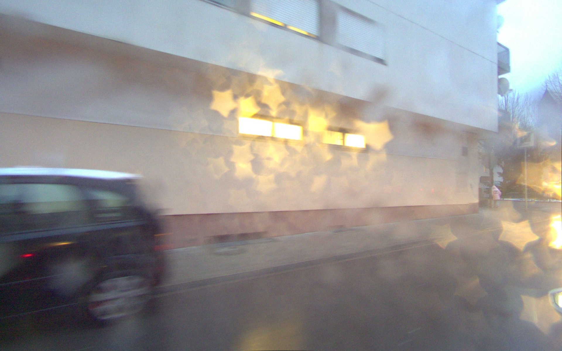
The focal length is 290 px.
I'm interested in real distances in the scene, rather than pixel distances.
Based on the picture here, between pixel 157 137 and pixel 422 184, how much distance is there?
994cm

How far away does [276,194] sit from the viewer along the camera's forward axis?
799cm

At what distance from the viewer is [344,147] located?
934 cm

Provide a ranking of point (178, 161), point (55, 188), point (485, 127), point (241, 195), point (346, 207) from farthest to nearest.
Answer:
point (485, 127) > point (346, 207) > point (241, 195) > point (178, 161) > point (55, 188)

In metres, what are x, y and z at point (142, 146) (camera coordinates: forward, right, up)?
(6.20, -3.03, 0.65)

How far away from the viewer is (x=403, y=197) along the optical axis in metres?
10.9

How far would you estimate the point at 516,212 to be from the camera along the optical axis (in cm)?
1317

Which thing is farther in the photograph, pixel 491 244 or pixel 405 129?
pixel 405 129

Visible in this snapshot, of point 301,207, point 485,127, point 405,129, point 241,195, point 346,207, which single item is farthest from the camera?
point 485,127

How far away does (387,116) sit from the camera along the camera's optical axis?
10.6 metres

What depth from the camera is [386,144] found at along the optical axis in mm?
10530

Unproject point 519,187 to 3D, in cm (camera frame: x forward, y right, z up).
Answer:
(3330, 2732, -110)

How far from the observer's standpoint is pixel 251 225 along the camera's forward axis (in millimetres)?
7527

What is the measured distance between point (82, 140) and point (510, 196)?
28400 mm

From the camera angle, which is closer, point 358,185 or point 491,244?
point 491,244

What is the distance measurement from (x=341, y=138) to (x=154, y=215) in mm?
7065

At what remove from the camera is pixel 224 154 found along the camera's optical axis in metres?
7.19

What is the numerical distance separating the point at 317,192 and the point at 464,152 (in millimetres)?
8700

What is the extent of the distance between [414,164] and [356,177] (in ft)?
10.6

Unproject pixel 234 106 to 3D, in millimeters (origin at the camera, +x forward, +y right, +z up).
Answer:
(7405, -1239, 1761)

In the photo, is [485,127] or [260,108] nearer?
[260,108]

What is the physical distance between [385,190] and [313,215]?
10.9 ft

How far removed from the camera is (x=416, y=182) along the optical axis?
11.4m
